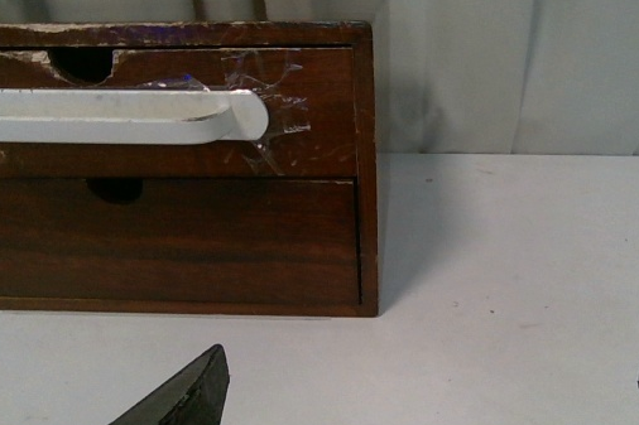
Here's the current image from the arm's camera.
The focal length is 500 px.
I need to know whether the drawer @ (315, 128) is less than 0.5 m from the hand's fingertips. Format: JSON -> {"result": true}
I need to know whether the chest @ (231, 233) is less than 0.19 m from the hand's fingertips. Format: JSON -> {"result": false}
